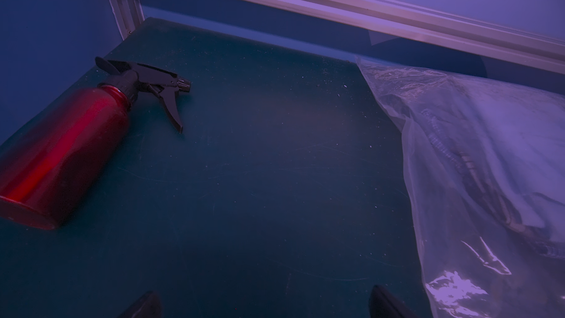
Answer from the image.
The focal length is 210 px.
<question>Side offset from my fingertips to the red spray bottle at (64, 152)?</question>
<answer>left 14.4cm</answer>
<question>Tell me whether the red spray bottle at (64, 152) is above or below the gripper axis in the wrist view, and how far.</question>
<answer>up 2.5cm</answer>
